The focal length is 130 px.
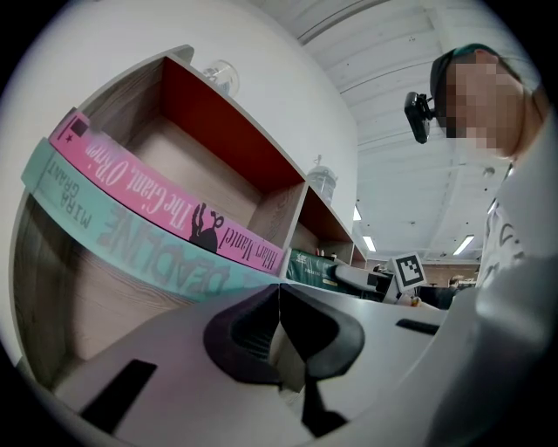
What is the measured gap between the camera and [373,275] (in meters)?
0.181

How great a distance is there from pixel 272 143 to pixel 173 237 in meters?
0.182

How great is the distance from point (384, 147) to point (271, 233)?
2104 millimetres

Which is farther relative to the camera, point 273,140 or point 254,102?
point 254,102

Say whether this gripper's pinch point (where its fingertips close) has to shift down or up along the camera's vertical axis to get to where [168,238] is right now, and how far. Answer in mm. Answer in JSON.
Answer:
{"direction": "up", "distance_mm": 43}

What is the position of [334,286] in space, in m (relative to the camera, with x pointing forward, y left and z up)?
(0.199, -0.094, -0.109)

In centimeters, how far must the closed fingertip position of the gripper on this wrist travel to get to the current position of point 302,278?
8.4

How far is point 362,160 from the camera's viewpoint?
5.579 feet

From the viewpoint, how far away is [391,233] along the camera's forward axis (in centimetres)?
309.0

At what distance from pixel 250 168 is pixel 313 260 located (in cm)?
21.1

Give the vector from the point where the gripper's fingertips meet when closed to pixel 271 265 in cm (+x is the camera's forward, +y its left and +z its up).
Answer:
(3.2, 1.5, 0.5)

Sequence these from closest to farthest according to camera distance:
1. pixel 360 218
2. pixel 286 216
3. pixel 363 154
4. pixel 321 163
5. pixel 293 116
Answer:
1. pixel 286 216
2. pixel 293 116
3. pixel 321 163
4. pixel 363 154
5. pixel 360 218

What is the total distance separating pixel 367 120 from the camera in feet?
3.828

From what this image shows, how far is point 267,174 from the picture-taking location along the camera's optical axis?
25.7 centimetres

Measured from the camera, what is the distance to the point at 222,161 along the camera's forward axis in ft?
0.853

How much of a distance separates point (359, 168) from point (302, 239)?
2099 millimetres

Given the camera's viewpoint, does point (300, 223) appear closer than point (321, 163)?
Yes

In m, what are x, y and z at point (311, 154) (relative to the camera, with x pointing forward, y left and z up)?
(0.495, -0.136, 0.276)

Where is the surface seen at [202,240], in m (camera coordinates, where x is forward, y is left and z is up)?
(0.092, 0.057, -0.014)

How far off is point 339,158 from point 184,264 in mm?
870

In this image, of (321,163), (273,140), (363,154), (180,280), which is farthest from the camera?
(363,154)

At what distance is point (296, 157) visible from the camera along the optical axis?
0.429m

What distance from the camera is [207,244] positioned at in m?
0.095

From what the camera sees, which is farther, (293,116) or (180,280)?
(293,116)

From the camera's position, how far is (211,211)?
97 mm

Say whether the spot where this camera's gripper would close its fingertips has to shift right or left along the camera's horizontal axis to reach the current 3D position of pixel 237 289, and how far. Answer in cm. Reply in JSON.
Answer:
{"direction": "left", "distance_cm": 4.1}

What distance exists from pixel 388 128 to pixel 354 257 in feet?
5.686
